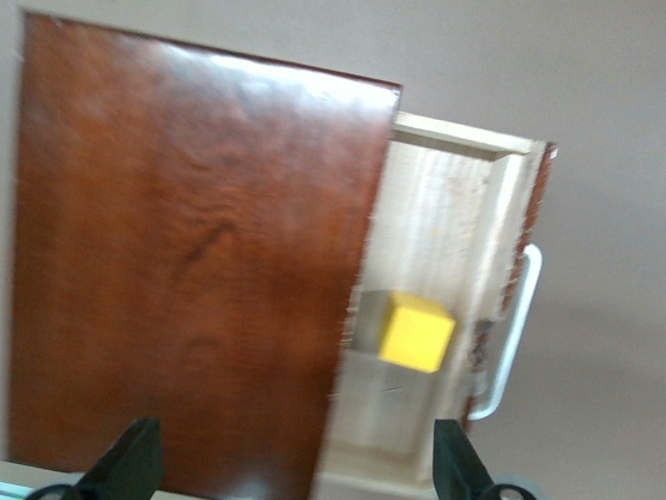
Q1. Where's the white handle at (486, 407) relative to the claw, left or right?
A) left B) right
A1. B) right

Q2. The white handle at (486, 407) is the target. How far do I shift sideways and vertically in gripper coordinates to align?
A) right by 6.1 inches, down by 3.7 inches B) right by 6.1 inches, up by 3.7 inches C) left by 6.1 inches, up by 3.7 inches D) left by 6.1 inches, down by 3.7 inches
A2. A) right by 6.1 inches, down by 3.7 inches

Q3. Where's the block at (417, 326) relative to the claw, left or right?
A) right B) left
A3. A) right

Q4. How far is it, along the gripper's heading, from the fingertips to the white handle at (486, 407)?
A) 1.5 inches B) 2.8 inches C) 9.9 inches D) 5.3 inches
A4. C) 9.9 inches

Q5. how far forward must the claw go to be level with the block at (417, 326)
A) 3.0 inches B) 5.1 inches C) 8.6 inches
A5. C) 8.6 inches

